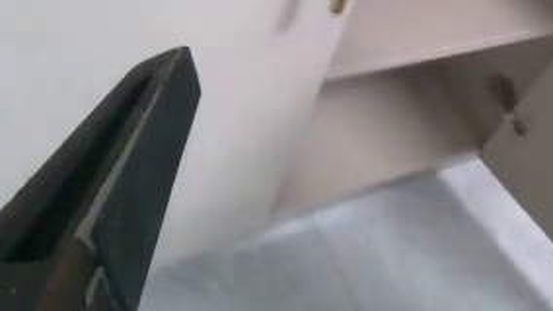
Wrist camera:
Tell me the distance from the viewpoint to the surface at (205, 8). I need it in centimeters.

~38.4 centimeters.

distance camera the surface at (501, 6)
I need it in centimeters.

~71.7 centimeters.

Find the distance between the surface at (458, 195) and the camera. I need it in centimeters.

~102.3 centimeters.

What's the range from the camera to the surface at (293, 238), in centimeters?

~92.4 centimeters.

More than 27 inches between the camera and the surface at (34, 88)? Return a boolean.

False

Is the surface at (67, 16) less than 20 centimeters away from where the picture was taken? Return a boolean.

False

